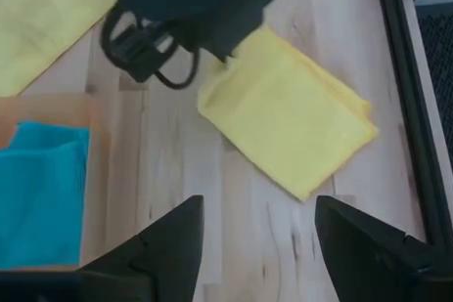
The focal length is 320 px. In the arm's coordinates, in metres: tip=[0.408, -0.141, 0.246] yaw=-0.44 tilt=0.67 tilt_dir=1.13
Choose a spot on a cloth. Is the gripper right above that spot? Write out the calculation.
Cloth: pixel (15, 230)
Spot straight below the gripper: (239, 239)
Offset right in the image ≈ -0.242 m
Offset up in the image ≈ 0.008 m
Image right, in the arm's axes = (cos(yaw), sin(yaw)) = (cos(-0.44), sin(-0.44)) = (0.905, -0.426)
Image up, in the arm's axes = (-sin(yaw), cos(yaw)) = (0.426, 0.905)
Move = offset right × image right + offset up × image up = -0.242 × (0.905, -0.426) + 0.008 × (0.426, 0.905) = (-0.216, 0.110) m
Target = tip + move = (0.408, -0.141) + (-0.216, 0.110) = (0.192, -0.031) m
Length of the move = √((-0.216)² + 0.110²) = 0.242 m
Lined up (within 0.02 m)? 0.242 ≥ 0.02, so no
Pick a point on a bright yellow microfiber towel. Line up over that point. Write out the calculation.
Bright yellow microfiber towel: pixel (291, 115)
Spot straight below the gripper: (239, 239)
Offset right in the image ≈ 0.065 m
Offset up in the image ≈ 0.149 m
Image right, in the arm's axes = (cos(yaw), sin(yaw)) = (cos(-0.44), sin(-0.44)) = (0.905, -0.426)
Image up, in the arm's axes = (-sin(yaw), cos(yaw)) = (0.426, 0.905)
Move = offset right × image right + offset up × image up = 0.065 × (0.905, -0.426) + 0.149 × (0.426, 0.905) = (0.122, 0.107) m
Target = tip + move = (0.408, -0.141) + (0.122, 0.107) = (0.530, -0.034) m
Length of the move = √(0.122² + 0.107²) = 0.162 m
Lined up already (within 0.02 m)? 0.162 ≥ 0.02, so no
